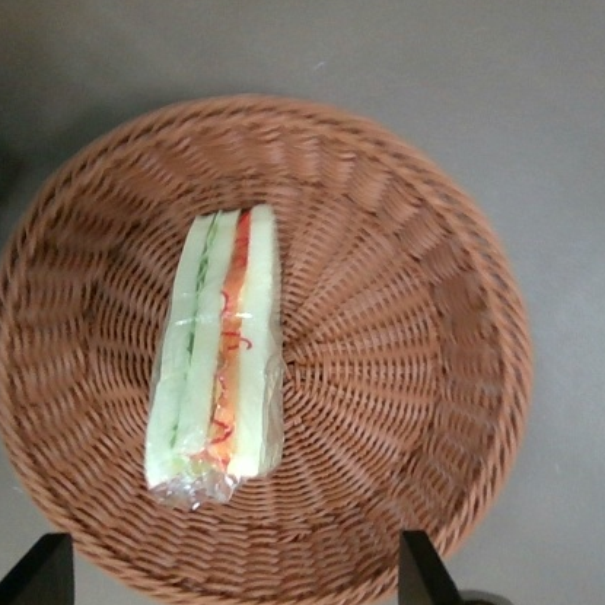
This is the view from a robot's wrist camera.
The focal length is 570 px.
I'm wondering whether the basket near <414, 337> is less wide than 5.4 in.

Nope.

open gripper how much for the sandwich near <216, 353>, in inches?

2.4 in.

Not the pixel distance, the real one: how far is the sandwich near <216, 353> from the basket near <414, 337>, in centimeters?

11.6 cm.

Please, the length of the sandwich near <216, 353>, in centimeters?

14.9 cm.

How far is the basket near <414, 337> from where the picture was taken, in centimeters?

32.3 cm.

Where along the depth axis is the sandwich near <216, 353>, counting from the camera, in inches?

10.7 in.

